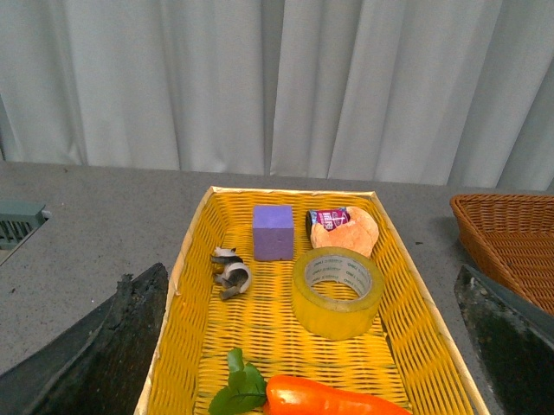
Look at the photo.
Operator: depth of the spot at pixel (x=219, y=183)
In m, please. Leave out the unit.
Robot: 0.708
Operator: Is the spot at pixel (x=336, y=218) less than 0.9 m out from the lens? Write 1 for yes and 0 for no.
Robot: 1
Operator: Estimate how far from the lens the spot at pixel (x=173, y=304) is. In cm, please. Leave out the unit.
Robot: 35.8
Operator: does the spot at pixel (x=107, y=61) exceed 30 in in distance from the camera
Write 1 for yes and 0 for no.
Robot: 0
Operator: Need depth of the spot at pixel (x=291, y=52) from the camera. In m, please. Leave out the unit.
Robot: 0.590
